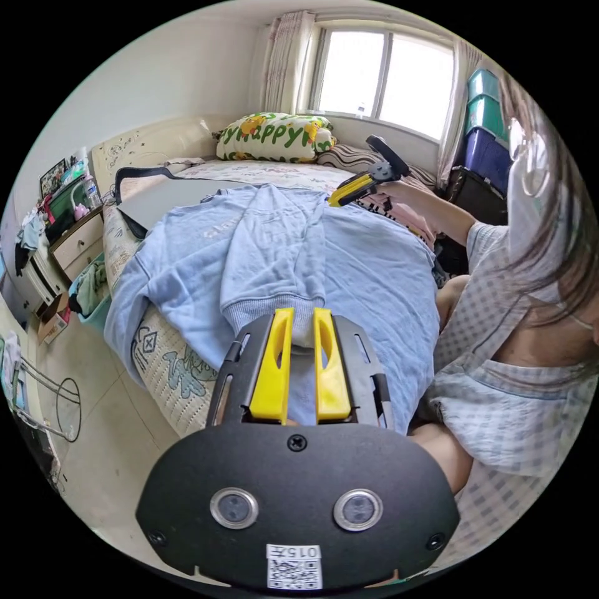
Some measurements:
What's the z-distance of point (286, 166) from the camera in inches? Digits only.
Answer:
43.6
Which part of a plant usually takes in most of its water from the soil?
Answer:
the roots
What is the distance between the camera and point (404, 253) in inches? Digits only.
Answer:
15.5
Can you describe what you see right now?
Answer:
A bedroom seen through a fisheye lens, with a light blue long-sleeved top spread on a bed, yellow gripper fingers in front of it, and a person at the right by a second yellow and black gripper.
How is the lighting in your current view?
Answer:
The room is well lit by daylight, with the brightest area overexposed to white.
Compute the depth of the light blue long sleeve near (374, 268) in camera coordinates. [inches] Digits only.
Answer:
13.1
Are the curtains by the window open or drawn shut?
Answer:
open
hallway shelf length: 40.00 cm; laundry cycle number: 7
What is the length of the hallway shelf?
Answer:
40.00 cm
